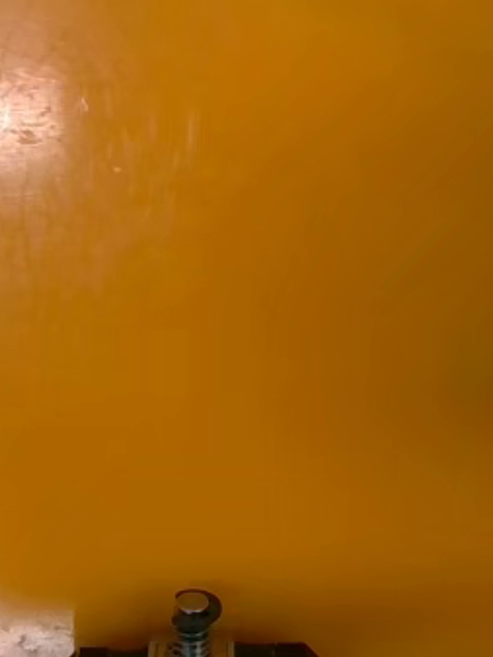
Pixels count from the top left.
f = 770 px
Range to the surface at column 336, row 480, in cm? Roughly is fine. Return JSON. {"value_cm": 9}
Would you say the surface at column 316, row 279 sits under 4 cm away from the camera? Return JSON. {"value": false}
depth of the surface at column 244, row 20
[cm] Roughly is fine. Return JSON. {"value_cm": 8}
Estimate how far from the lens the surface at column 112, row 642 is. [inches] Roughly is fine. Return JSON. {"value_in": 4}
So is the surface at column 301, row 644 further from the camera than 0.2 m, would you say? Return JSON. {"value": false}
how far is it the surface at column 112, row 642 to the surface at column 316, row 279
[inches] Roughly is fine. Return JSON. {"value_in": 2}
